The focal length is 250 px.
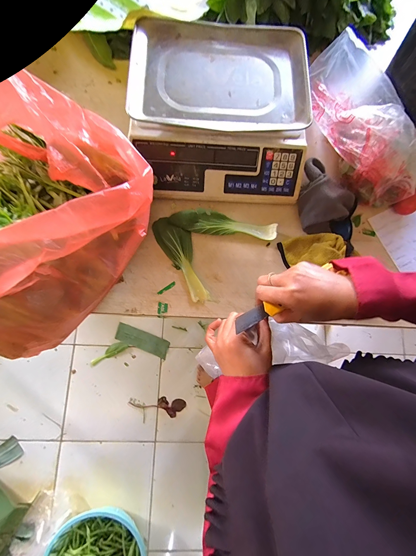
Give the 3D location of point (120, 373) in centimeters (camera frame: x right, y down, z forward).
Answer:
(-40.0, 43.6, 112.2)

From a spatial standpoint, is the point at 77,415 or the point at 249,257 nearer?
the point at 249,257

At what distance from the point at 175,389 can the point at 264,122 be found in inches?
42.13

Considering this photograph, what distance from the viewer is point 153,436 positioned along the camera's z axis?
1.074 m

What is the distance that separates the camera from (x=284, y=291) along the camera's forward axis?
0.276 metres

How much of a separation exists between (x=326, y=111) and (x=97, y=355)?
121.2 cm

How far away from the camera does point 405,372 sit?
0.244 metres

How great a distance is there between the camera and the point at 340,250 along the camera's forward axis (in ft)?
1.580

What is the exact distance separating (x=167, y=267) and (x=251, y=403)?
0.969 feet

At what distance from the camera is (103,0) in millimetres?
554

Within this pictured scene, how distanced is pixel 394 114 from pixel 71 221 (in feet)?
1.999

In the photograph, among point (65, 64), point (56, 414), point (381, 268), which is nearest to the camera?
point (381, 268)

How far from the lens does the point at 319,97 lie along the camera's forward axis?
0.526 metres

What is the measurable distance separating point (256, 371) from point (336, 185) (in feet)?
1.453

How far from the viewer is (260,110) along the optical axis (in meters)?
0.460

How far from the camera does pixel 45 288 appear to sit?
0.335 meters

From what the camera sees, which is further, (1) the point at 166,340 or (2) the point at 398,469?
(1) the point at 166,340

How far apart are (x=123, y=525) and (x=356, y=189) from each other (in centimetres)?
132.2

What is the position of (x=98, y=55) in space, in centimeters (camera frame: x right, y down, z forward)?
(-25.3, -51.3, 57.0)

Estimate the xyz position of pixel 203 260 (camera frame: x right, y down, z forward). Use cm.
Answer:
(-1.0, -3.4, 49.3)

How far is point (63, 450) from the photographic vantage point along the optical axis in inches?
41.09

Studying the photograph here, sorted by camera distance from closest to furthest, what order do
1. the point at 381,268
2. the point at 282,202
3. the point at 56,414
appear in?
the point at 381,268 < the point at 282,202 < the point at 56,414
